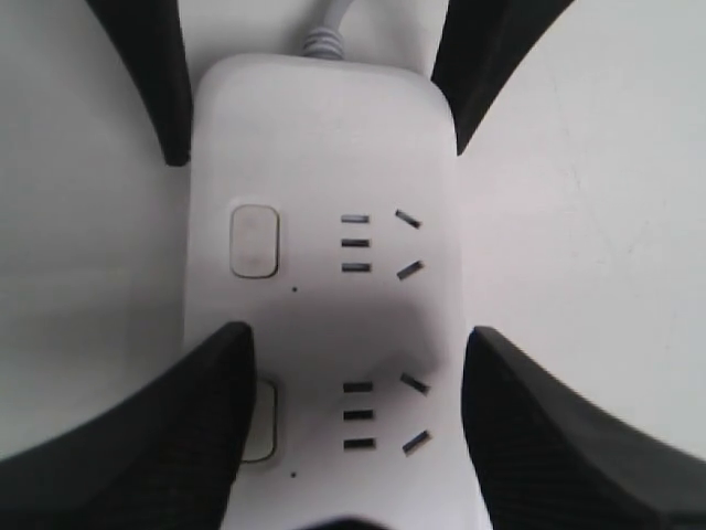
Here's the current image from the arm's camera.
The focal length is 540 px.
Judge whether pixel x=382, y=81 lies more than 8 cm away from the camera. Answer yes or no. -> Yes
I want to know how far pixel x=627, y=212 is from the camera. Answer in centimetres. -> 19.0 cm
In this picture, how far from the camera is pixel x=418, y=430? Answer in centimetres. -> 13.2 cm
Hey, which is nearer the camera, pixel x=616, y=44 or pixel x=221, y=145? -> Pixel x=221, y=145
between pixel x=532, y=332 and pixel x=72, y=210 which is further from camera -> Pixel x=532, y=332
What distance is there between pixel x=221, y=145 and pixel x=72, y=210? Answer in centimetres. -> 4.9 cm
